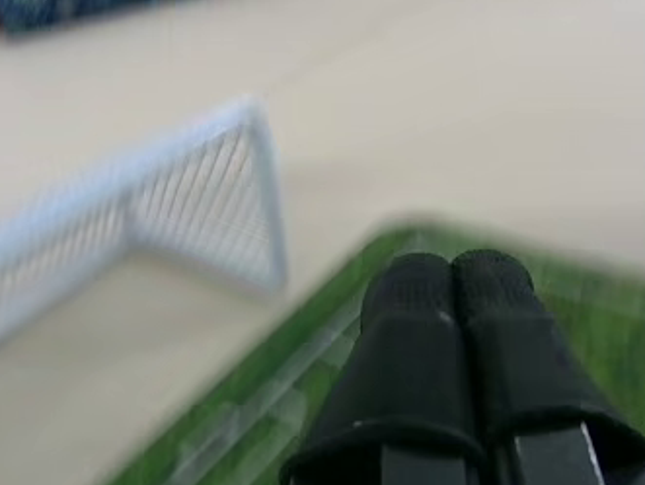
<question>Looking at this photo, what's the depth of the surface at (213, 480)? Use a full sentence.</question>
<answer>The surface at (213, 480) lies at roughly 17.7 centimeters from the camera.</answer>
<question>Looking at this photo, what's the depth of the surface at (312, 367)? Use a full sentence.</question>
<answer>The surface at (312, 367) lies at roughly 20.1 centimeters from the camera.</answer>
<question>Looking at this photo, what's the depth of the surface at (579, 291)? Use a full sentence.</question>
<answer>The surface at (579, 291) lies at roughly 21.0 centimeters from the camera.</answer>
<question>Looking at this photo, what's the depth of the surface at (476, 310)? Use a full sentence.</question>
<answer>The surface at (476, 310) lies at roughly 7.9 centimeters from the camera.</answer>
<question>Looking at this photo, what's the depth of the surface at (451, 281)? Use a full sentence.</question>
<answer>The surface at (451, 281) lies at roughly 8.9 centimeters from the camera.</answer>
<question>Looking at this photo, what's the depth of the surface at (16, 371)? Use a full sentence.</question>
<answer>The surface at (16, 371) lies at roughly 22.4 centimeters from the camera.</answer>
